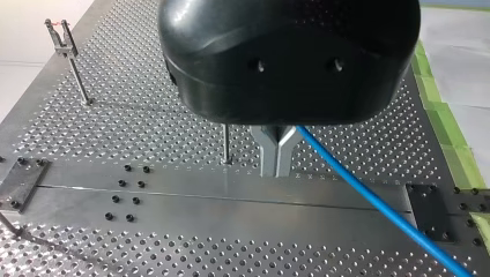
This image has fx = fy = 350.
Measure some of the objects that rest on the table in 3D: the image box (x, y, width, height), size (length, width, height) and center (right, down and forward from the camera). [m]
thin metal post: [222, 123, 9, 41], [0.016, 0.013, 0.068], [-0.029, 0.012, 0.565] m

